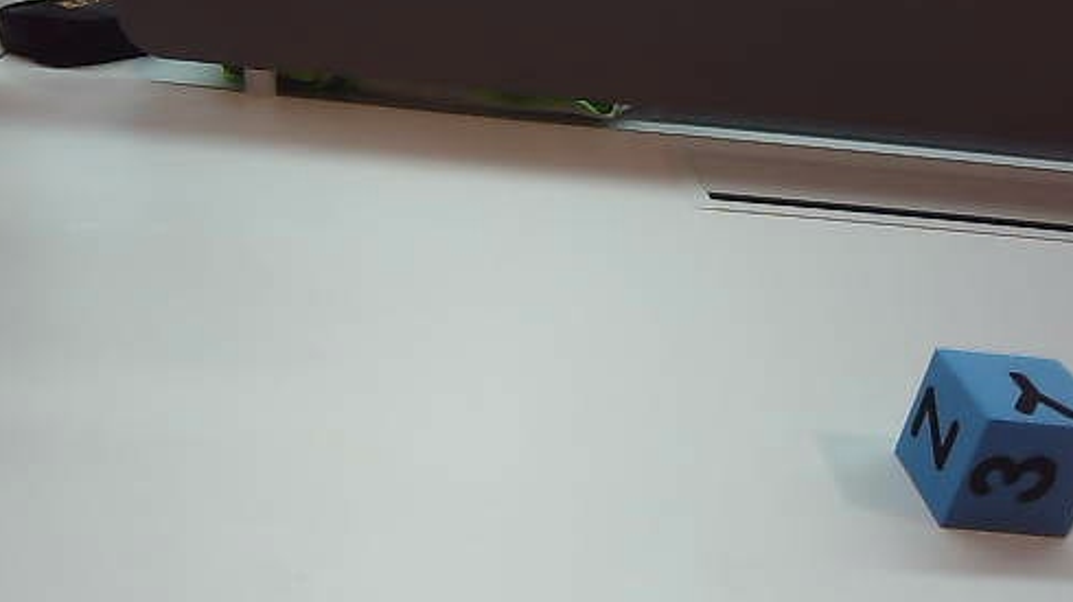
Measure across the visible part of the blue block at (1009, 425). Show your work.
Physical size ≈ 6.7 cm
Edges: (999, 531), (1016, 357)
Size in pixels = √((1016 − 999)² + (531 − 357)²) = 175 px
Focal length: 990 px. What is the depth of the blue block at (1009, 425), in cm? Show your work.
Distance = focal length × physical size / size in pixels = 990 × 6.7 / 175 = 37.9 cm
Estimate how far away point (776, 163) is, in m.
0.732
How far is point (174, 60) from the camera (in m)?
0.726
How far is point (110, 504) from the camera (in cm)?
34.0
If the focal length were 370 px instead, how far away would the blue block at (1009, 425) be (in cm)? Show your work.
Distance = focal length × physical size / size in pixels = 370 × 6.7 / 175 = 14.2 cm
